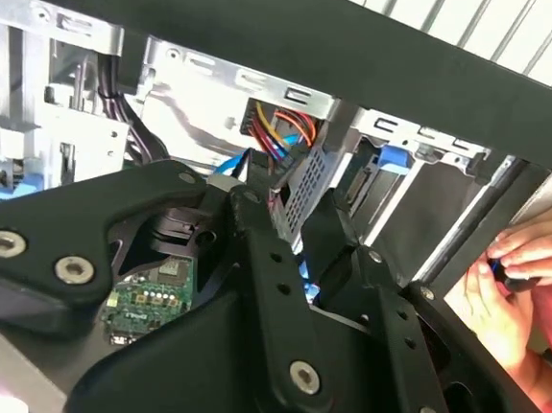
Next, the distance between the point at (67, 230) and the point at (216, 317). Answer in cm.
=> 3
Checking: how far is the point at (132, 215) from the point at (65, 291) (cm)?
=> 3
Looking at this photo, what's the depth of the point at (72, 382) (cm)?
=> 6
